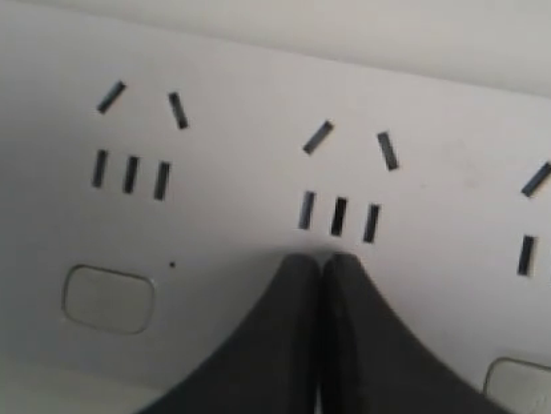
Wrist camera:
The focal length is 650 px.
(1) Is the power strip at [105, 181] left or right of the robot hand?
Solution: Left.
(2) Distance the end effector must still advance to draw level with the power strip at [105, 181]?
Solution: 2.3 centimeters.
